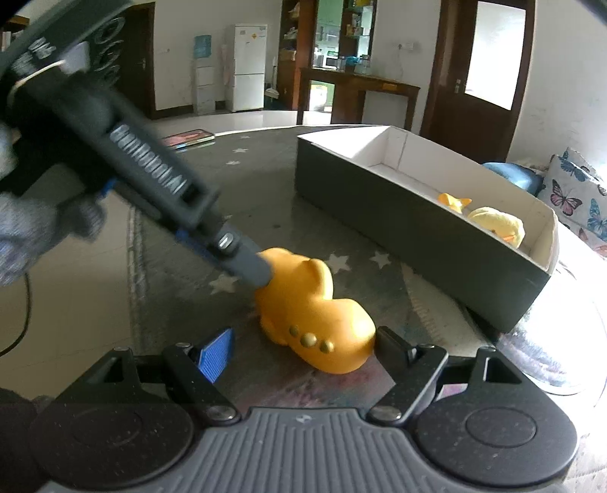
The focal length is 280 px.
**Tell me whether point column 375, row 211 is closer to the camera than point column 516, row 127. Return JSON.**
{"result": true}

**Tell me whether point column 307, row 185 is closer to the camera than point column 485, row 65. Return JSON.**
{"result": true}

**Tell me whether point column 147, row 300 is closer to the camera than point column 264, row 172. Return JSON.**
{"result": true}

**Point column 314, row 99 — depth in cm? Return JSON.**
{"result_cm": 380.8}

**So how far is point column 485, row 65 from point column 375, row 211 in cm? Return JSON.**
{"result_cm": 261.8}

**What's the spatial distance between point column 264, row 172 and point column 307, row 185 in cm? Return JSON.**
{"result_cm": 9.6}

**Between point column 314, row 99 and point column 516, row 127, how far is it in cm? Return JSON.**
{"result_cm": 318.4}

